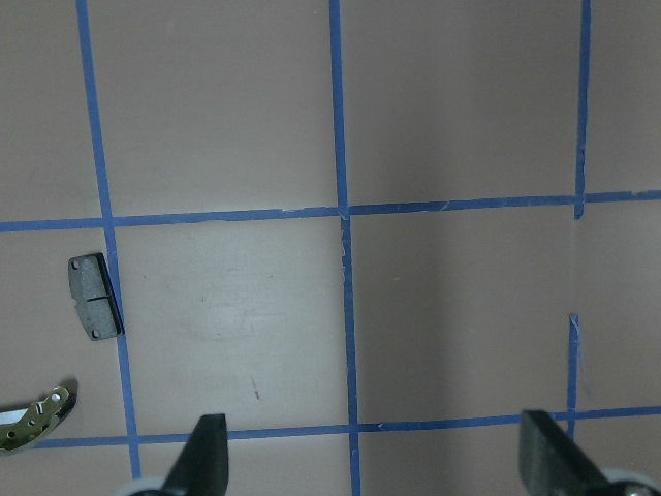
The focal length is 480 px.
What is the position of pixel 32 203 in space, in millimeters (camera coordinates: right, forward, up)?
(-301, 479, 47)

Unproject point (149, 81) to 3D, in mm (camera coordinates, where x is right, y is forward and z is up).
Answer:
(-178, 463, 163)

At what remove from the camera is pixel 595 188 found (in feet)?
1.604

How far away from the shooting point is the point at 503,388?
520 mm

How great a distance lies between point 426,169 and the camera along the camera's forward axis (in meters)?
0.482

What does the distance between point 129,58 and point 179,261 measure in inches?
7.97

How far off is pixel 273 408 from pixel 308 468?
8.0cm

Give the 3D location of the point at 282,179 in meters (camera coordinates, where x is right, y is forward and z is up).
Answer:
(-0.051, 0.481, 0.071)

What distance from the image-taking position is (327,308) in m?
0.502

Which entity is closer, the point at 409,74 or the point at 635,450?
the point at 409,74

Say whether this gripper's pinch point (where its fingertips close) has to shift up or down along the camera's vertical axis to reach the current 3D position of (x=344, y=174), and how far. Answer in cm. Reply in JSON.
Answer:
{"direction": "up", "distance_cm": 13.4}

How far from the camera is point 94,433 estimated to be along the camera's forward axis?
51.8cm

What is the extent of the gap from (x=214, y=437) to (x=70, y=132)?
0.439 metres

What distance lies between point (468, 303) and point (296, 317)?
0.181m

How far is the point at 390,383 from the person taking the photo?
1.695 feet

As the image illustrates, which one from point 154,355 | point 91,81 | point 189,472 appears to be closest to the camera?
point 189,472

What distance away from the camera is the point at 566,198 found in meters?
0.490

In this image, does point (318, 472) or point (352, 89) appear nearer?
point (352, 89)

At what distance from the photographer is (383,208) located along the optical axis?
1.599ft

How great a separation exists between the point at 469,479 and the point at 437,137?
1.237 ft

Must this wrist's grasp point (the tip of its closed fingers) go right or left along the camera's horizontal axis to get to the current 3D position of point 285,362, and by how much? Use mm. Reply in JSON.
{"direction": "left", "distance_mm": 63}

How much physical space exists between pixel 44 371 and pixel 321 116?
0.394 meters

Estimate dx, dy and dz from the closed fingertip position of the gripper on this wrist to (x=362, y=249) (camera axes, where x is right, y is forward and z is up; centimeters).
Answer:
(1.7, 33.3, 5.8)

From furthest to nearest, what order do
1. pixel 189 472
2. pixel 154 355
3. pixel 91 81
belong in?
pixel 154 355
pixel 91 81
pixel 189 472

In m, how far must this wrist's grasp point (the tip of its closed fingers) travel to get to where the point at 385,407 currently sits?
0.381

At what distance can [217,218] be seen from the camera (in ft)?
1.593

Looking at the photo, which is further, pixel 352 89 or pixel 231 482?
pixel 231 482
